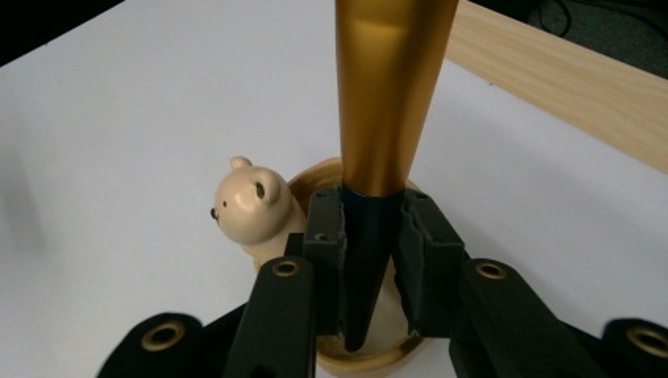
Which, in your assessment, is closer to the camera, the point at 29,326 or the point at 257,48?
the point at 29,326

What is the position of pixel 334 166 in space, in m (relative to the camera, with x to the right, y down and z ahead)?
(0.000, -0.008, 0.125)

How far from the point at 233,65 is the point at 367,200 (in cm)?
26.8

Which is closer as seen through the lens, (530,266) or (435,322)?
(435,322)

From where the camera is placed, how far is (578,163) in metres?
0.20

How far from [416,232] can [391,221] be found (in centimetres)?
1.3

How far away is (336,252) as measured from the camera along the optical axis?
0.243 ft

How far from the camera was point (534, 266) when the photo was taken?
17.7cm

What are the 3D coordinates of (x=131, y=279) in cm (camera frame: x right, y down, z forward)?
(-12.9, 5.8, 21.7)

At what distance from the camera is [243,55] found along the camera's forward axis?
314mm

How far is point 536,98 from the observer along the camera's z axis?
0.847 ft

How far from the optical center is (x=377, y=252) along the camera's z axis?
9.6 cm

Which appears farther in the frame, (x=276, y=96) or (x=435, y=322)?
(x=276, y=96)

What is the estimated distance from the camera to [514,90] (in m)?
0.27

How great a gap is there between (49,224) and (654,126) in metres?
0.44

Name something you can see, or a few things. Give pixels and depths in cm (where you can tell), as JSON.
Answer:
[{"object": "handle", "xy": [371, 260], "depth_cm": 9.8}, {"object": "cup", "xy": [371, 355]}, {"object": "bear", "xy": [248, 207], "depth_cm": 10.5}]

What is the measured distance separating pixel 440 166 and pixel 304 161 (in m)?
0.09

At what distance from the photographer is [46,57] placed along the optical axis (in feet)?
1.24
